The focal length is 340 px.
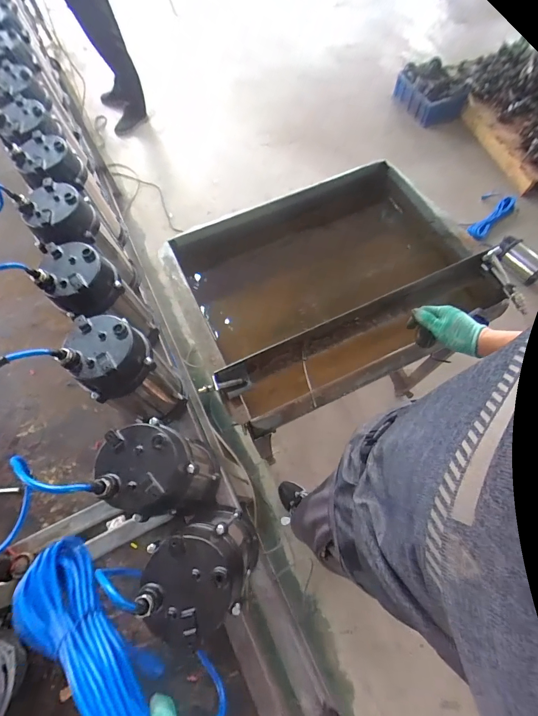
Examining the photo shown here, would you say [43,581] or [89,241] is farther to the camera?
[89,241]

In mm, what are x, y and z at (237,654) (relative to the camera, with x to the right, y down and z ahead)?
(-54, 512, 584)

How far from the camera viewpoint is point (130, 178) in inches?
79.62

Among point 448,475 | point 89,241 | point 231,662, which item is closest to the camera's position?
point 448,475

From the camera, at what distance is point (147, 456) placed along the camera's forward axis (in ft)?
1.481

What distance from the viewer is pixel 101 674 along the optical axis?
0.386 meters

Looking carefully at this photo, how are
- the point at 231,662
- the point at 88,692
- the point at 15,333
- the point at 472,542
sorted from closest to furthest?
the point at 472,542 → the point at 88,692 → the point at 231,662 → the point at 15,333

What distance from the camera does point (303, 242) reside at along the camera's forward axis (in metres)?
1.010

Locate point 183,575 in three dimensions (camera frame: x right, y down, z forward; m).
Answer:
(-0.101, 0.259, 0.402)

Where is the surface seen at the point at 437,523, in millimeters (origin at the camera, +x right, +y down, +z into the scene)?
(127, 125, 256)

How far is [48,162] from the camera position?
26.44 inches

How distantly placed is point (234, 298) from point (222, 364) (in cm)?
26.1

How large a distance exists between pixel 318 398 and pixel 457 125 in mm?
2166

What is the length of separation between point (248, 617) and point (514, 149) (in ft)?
8.048

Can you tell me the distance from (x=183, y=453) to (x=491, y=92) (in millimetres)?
2555

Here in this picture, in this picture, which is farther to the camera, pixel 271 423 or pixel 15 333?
pixel 15 333

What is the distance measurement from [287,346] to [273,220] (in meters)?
0.437

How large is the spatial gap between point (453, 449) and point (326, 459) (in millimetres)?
1174

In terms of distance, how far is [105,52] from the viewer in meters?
1.811

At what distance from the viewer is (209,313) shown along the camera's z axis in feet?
3.052

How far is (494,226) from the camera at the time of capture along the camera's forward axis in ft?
5.579

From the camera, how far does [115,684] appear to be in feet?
1.255

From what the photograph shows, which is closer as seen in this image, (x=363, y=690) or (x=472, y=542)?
(x=472, y=542)
